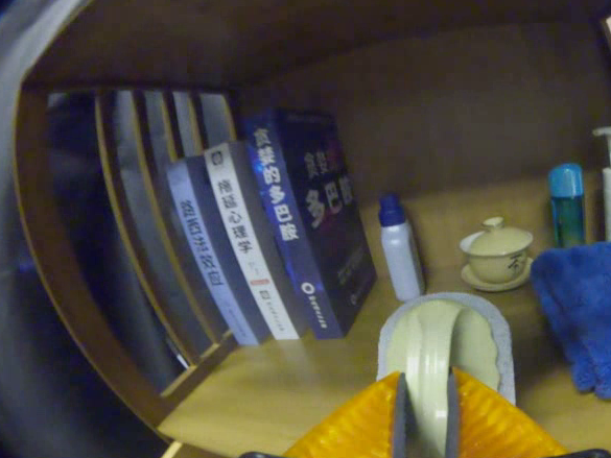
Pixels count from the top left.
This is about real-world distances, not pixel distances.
The direct distance between the spot at <380, 305> and the spot at <323, 90> works out to 33cm.
Of the two, the spot at <393, 268> and the spot at <368, 431>, the one nearest the camera is the spot at <368, 431>.
Checking the spot at <229, 245> against the spot at <546, 390>, the one with less depth is the spot at <546, 390>.
The range from the camera to the spot at <380, 305> is 39cm.
The photo places the spot at <323, 90> at a depth of 44cm.
The z-distance from the camera to the spot at <172, 111> is 37cm.
The actual distance between the spot at <393, 268> and the spot at <546, 390> is close to 22cm.
